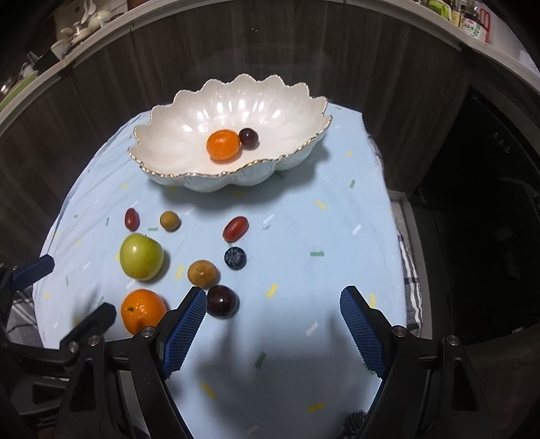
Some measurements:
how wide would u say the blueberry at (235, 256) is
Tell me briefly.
Measured across, the blueberry at (235, 256) comes to 22 mm.
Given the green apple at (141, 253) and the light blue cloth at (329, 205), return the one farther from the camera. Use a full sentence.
When the green apple at (141, 253) and the light blue cloth at (329, 205) are compared by camera distance, the farther is the light blue cloth.
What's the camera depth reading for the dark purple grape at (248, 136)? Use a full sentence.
The dark purple grape at (248, 136) is at a depth of 266 mm.
